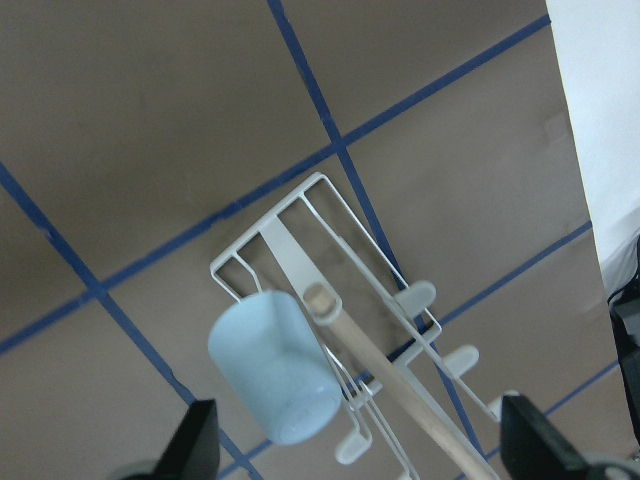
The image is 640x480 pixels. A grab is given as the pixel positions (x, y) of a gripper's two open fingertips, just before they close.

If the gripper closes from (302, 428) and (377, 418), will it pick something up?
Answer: Yes

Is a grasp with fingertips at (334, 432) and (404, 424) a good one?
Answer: No

